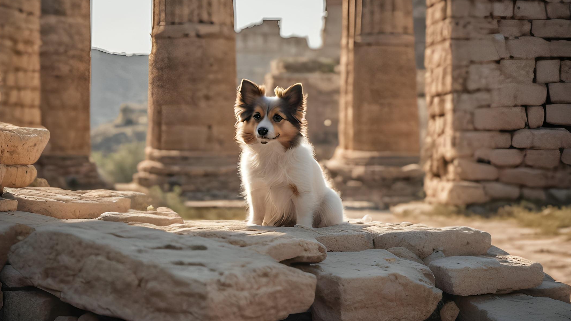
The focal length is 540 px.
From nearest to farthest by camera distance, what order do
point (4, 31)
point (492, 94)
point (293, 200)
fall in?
point (293, 200), point (492, 94), point (4, 31)

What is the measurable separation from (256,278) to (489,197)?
280 inches

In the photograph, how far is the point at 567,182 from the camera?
876 cm

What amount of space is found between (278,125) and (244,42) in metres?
31.9

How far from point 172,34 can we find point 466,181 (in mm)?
6495

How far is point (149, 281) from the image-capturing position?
2.67 metres

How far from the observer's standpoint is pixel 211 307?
101 inches

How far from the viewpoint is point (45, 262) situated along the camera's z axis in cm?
295

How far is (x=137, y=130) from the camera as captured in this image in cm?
3365

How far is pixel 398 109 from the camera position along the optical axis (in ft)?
41.4

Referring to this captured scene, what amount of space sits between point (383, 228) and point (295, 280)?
1644 millimetres

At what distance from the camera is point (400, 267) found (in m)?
3.57

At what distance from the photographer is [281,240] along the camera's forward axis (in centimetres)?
332

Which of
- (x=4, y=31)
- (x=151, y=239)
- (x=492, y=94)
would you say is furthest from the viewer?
(x=4, y=31)

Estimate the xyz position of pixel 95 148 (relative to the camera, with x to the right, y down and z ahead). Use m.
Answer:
(-11.06, -0.70, 31.44)

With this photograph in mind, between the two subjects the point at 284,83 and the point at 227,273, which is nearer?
the point at 227,273

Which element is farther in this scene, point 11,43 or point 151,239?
point 11,43

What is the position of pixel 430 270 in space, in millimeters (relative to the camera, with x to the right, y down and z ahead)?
(1000, 759, 3703)

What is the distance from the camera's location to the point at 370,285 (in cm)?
330

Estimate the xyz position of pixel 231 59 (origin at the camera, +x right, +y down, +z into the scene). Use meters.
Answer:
(-1.16, -2.18, 11.69)

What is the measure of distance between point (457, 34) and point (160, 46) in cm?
596

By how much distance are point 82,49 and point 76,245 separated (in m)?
10.5

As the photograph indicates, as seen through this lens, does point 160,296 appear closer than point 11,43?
Yes
